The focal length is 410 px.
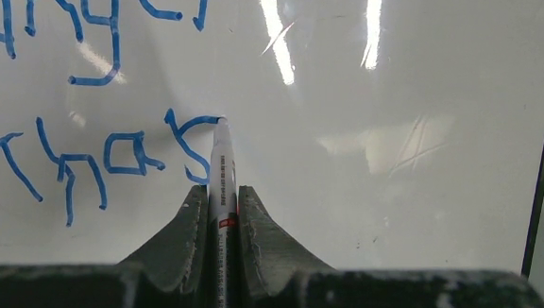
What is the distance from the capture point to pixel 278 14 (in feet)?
0.627

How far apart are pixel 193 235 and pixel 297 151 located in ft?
0.429

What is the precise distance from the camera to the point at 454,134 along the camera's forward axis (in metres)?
0.239

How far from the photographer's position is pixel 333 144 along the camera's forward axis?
0.734 ft

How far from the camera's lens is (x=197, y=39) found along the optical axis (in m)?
0.187

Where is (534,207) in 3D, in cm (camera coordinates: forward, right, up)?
(27.4, 16.5, -3.4)

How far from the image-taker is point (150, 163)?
0.669 ft

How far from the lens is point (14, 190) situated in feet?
0.631

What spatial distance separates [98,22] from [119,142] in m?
0.058

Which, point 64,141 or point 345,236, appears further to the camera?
point 345,236

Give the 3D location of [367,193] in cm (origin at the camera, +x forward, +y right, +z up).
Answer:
(24.0, 5.4, -2.2)

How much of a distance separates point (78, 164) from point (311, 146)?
12.1 centimetres

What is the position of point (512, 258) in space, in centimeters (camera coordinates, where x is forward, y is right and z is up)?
(28.7, 15.9, -6.9)

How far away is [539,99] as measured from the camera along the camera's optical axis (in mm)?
243

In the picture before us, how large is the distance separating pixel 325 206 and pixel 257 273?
0.544ft

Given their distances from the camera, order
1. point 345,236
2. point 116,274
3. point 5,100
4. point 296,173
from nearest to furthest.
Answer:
point 116,274
point 5,100
point 296,173
point 345,236

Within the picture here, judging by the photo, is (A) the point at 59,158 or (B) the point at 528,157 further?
(B) the point at 528,157

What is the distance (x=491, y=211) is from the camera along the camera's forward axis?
26.7 cm

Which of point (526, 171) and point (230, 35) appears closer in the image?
point (230, 35)

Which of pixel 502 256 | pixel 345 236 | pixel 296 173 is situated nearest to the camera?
pixel 296 173

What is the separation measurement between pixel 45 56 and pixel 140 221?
0.096 metres

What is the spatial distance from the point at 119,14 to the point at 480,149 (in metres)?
0.210

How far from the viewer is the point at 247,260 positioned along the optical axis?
8.4 centimetres
